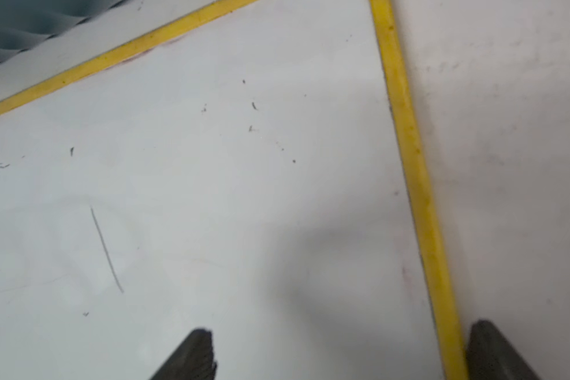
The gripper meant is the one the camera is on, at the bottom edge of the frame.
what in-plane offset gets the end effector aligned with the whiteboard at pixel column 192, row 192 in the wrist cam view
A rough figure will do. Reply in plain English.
0.05 m to the left and 0.01 m up, then it's aligned.

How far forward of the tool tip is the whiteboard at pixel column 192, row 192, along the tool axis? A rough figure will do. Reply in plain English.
Roughly 0.05 m.

